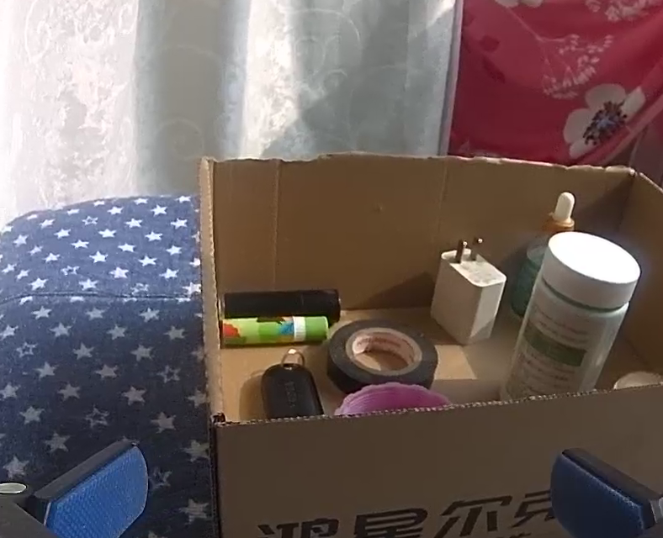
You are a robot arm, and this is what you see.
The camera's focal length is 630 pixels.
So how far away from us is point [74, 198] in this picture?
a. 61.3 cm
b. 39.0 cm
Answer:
a
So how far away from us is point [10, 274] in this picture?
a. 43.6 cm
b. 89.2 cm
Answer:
a
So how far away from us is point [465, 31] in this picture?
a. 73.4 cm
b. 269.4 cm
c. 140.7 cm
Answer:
c
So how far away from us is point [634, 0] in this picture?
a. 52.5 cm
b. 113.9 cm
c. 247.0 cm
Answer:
b
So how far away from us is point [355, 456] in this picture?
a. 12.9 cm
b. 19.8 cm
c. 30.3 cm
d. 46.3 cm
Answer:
b
